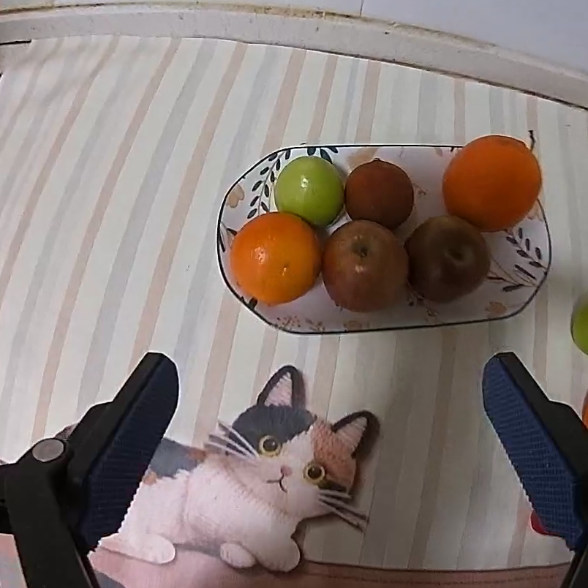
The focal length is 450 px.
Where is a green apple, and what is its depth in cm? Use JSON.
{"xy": [310, 191], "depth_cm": 32.3}
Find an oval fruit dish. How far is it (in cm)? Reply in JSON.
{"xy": [521, 250], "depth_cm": 36.3}
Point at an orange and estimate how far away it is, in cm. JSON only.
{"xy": [493, 181], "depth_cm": 31.6}
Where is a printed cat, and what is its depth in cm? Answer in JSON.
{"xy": [273, 468], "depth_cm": 29.8}
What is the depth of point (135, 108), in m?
0.417
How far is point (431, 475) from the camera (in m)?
0.301
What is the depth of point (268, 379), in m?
0.325
